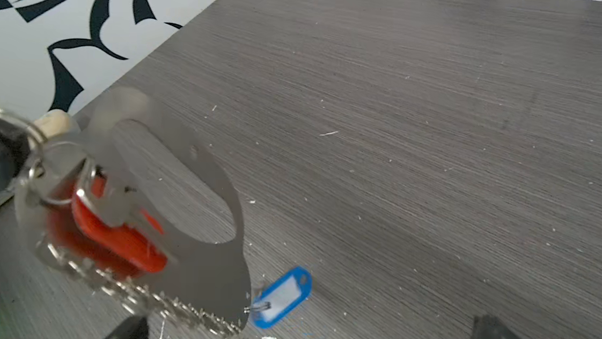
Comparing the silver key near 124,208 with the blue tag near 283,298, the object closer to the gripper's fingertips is the silver key.
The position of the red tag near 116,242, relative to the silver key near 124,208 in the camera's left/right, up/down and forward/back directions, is 0.00m left, 0.01m down and 0.00m back.
